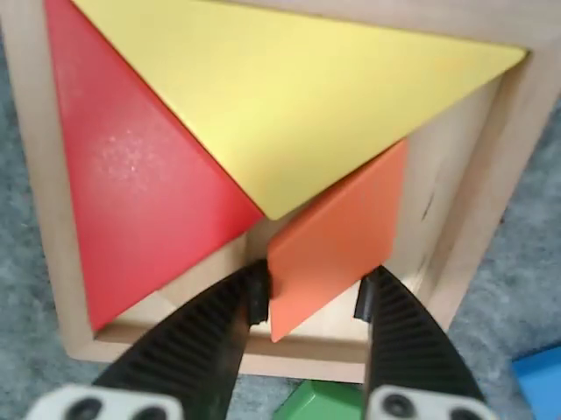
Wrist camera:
what depth is the red triangle at [131, 175] at
A rough figure will do.
Answer: around 11 centimeters
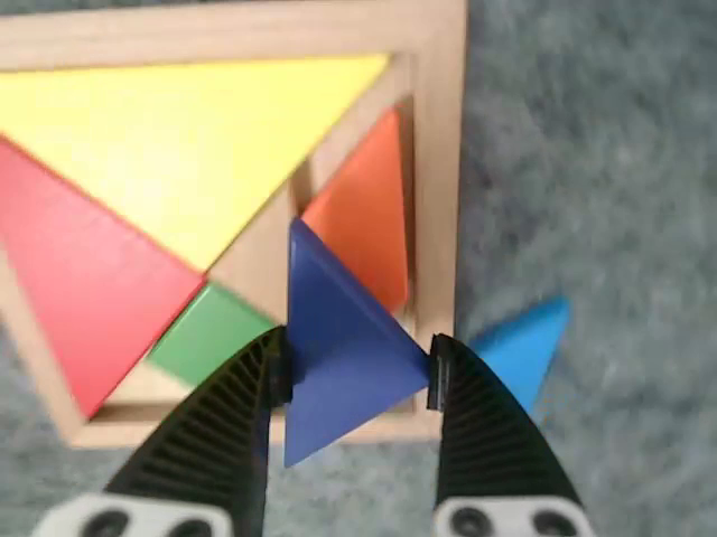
what depth is the dark blue triangle at [335, 374] at
A rough figure will do.
Answer: around 12 centimeters
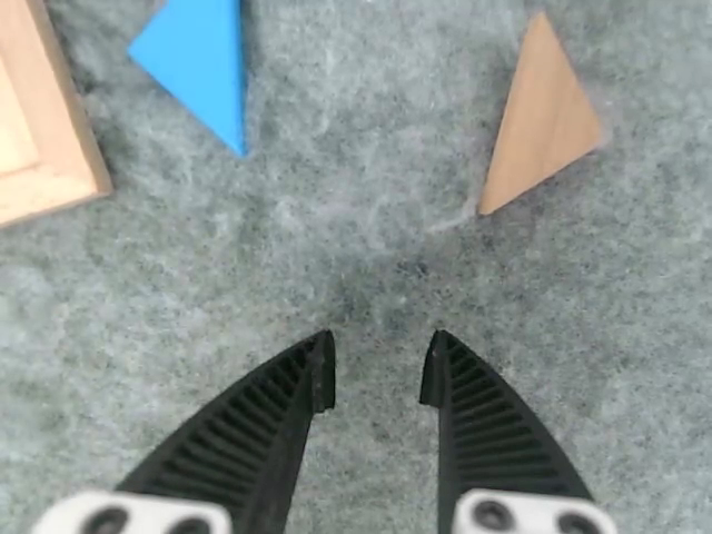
what depth is the plain wooden triangle at [542, 111] at
A rough figure will do.
Answer: around 12 centimeters
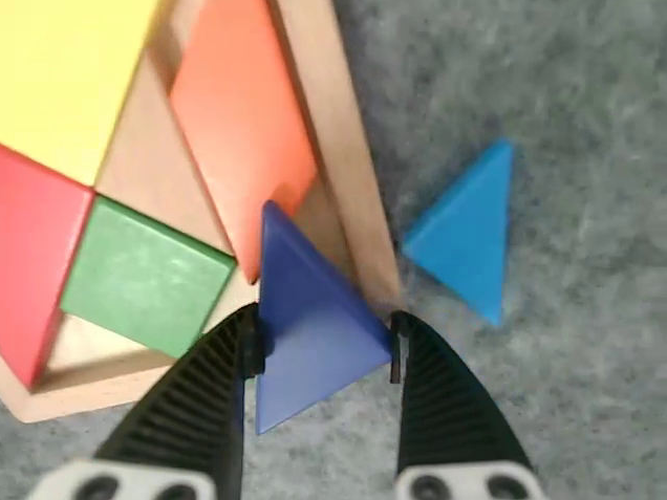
what depth is the point at [76, 424] at
A rough figure will do.
Answer: around 16 centimeters
